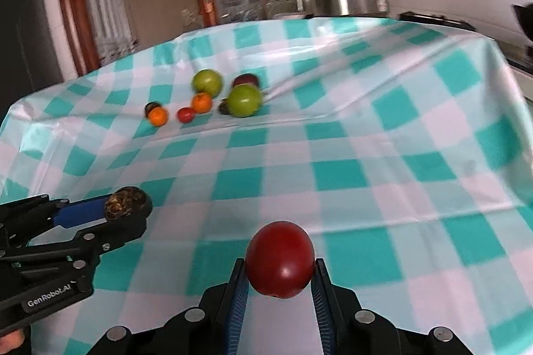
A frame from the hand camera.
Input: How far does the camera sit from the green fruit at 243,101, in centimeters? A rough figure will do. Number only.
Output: 41
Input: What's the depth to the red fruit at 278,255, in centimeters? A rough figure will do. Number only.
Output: 11
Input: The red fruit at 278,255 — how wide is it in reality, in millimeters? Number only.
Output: 31
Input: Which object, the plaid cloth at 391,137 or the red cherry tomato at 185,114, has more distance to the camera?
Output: red cherry tomato
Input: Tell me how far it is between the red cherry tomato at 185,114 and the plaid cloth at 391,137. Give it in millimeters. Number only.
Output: 364
